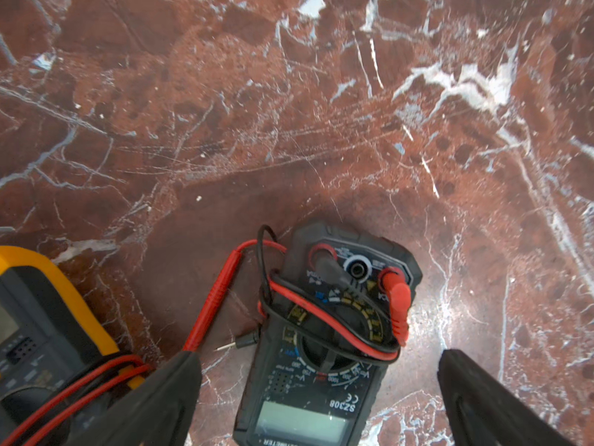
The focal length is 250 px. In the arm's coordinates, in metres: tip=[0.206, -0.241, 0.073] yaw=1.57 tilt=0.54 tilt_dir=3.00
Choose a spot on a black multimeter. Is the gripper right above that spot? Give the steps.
Black multimeter: pixel (303, 386)
Going straight down, the gripper lands at: (315, 343)
Error right in the picture ≈ -0.005 m
Error up in the picture ≈ -0.024 m
Picture right, in the arm's axes = (cos(yaw), sin(yaw)) = (cos(1.57), sin(1.57)) = (0.001, 1.000)
Picture up, in the arm's axes = (-sin(yaw), cos(yaw)) = (-1.000, 0.001)
Move = error right × picture right + error up × picture up = -0.005 × (0.001, 1.000) + (-0.024) × (-1.000, 0.001) = (0.024, -0.005) m
Goal = tip + move = (0.206, -0.241) + (0.024, -0.005) = (0.230, -0.246) m
Distance to move = √(0.024² + (-0.005)²) = 0.025 m
Lined up (within 0.02 m)? 0.025 ≥ 0.02, so no
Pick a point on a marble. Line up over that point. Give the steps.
Marble: pixel (349, 116)
Going straight down, the gripper lands at: (315, 343)
Error right in the picture ≈ 0.026 m
Error up in the picture ≈ 0.120 m
Picture right, in the arm's axes = (cos(yaw), sin(yaw)) = (cos(1.57), sin(1.57)) = (0.001, 1.000)
Picture up, in the arm's axes = (-sin(yaw), cos(yaw)) = (-1.000, 0.001)
Move = error right × picture right + error up × picture up = 0.026 × (0.001, 1.000) + 0.120 × (-1.000, 0.001) = (-0.120, 0.026) m
Goal = tip + move = (0.206, -0.241) + (-0.120, 0.026) = (0.086, -0.215) m
Distance to move = √((-0.120)² + 0.026²) = 0.123 m
Lined up before moving (within 0.02 m)? 0.123 ≥ 0.02, so no
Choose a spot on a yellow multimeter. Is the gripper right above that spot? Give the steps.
Yellow multimeter: pixel (22, 328)
Going straight down, the gripper lands at: (315, 343)
Error right in the picture ≈ -0.139 m
Error up in the picture ≈ 0.005 m
Picture right, in the arm's axes = (cos(yaw), sin(yaw)) = (cos(1.57), sin(1.57)) = (0.001, 1.000)
Picture up, in the arm's axes = (-sin(yaw), cos(yaw)) = (-1.000, 0.001)
Move = error right × picture right + error up × picture up = -0.139 × (0.001, 1.000) + 0.005 × (-1.000, 0.001) = (-0.005, -0.139) m
Goal = tip + move = (0.206, -0.241) + (-0.005, -0.139) = (0.201, -0.380) m
Distance to move = √((-0.005)² + (-0.139)²) = 0.139 m
Lined up (within 0.02 m)? 0.139 ≥ 0.02, so no
